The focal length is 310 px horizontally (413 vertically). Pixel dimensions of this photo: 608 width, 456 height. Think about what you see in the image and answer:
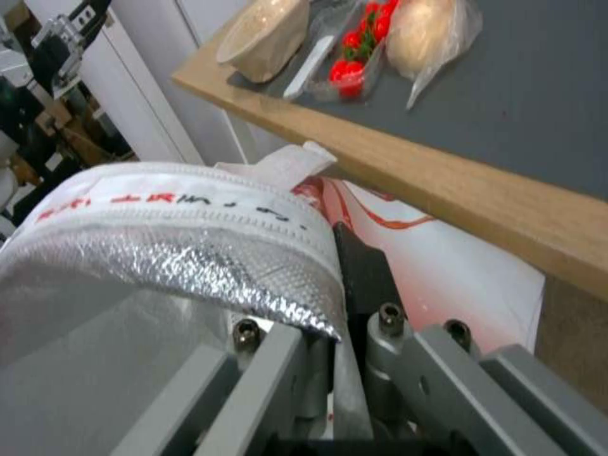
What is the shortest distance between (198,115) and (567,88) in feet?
4.397

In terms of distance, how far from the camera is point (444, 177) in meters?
0.250

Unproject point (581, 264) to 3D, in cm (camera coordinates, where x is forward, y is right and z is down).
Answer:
(17.5, 15.9, 1.4)

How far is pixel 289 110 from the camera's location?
0.436 m

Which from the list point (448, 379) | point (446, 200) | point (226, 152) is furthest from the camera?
point (226, 152)

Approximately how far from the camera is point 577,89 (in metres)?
0.238

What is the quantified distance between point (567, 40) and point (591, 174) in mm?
133

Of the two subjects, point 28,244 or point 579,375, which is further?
point 579,375

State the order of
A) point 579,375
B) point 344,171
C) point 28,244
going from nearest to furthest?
point 28,244
point 344,171
point 579,375

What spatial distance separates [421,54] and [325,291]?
0.296m

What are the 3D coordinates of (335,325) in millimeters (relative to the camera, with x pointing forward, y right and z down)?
(91, 9, 21)

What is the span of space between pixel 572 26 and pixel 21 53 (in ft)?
1.908

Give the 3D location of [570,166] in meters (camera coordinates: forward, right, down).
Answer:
(0.206, 0.181, -0.033)

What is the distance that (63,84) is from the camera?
0.375 metres

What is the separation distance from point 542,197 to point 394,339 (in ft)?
0.590

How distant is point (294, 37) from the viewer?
20.11 inches

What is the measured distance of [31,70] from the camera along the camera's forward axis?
14.21 inches

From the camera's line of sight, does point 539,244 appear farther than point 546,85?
No

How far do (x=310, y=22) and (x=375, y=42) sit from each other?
0.689 feet

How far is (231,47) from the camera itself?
1.739 ft

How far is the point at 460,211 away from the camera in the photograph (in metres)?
0.230

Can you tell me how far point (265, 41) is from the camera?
1.518 ft

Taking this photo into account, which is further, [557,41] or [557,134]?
[557,41]
